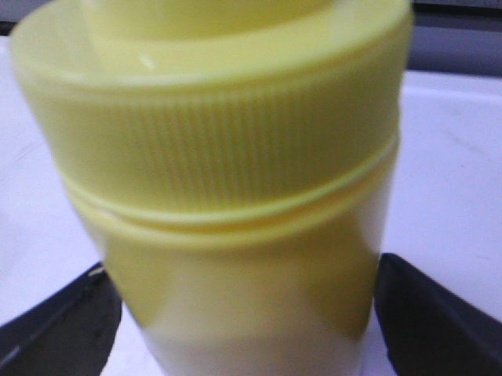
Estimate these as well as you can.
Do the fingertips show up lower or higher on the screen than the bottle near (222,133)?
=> lower
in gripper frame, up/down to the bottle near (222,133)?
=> 3.0 cm up
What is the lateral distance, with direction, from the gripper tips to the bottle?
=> 1.5 cm to the left
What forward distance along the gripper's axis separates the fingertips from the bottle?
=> 7.0 cm
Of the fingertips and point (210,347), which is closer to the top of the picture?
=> the fingertips
